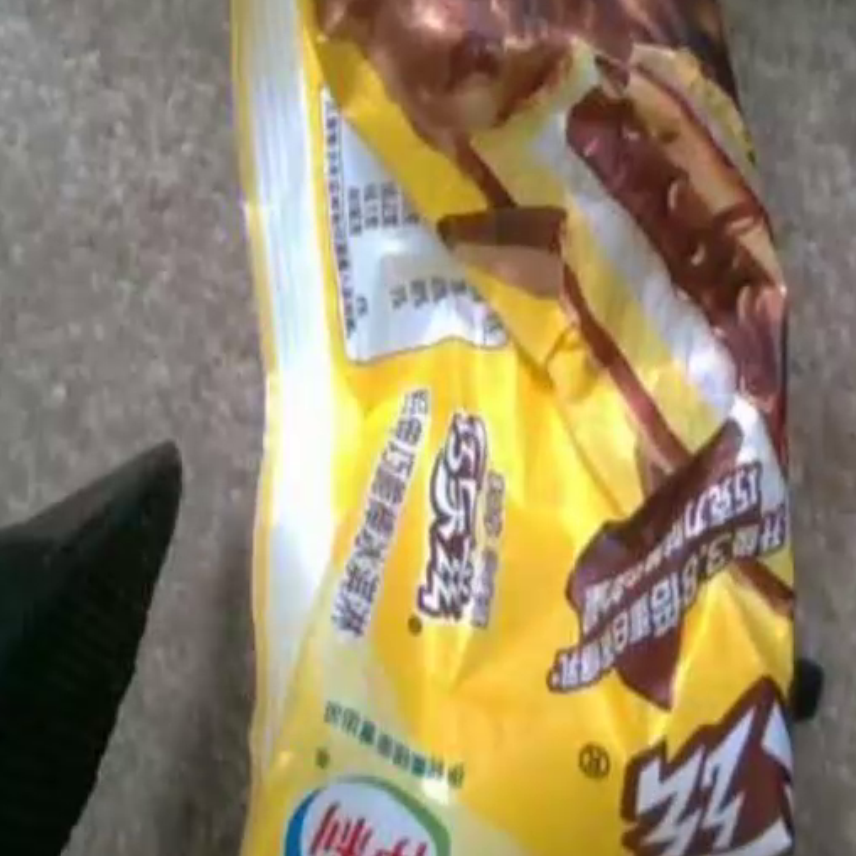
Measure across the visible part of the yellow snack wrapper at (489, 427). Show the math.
True size ≈ 8.0 cm
Edges: (267, 426), (786, 429)
Size in pixels = √((786 - 267)² + (429 - 426)²) = 519 px
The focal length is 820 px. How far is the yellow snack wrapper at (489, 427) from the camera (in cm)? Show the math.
Depth = focal length · true size / size in pixels = 820 · 8.0 / 519 = 12.6 cm
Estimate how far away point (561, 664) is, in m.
0.12
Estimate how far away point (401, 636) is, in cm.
11.9
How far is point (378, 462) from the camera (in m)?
0.13
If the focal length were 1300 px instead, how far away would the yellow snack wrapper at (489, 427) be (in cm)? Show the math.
Depth = focal length · true size / size in pixels = 1300 · 8.0 / 519 = 20.0 cm
